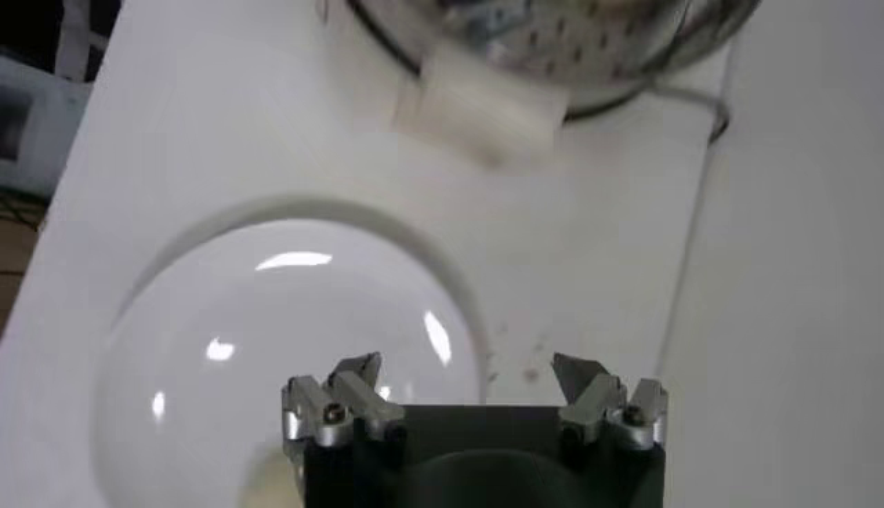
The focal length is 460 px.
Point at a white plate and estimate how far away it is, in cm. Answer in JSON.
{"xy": [299, 293], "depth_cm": 40.1}
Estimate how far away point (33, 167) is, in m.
0.80
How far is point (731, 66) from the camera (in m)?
0.54
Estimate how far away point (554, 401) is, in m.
0.47
